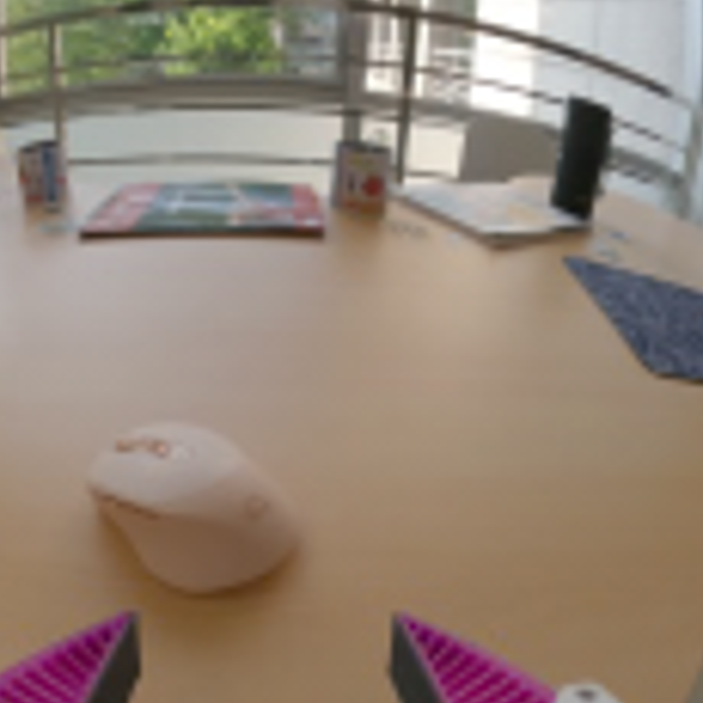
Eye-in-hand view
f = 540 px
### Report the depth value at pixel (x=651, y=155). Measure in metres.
About 2.040 metres.

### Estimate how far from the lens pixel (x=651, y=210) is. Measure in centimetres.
About 111.6 centimetres from the camera.

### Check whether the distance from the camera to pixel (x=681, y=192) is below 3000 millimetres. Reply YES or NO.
YES

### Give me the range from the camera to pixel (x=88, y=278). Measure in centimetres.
Roughly 45.5 centimetres from the viewpoint.

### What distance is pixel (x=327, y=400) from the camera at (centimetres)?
34.1 centimetres.

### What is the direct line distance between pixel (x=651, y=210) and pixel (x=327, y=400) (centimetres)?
Around 115.1 centimetres.

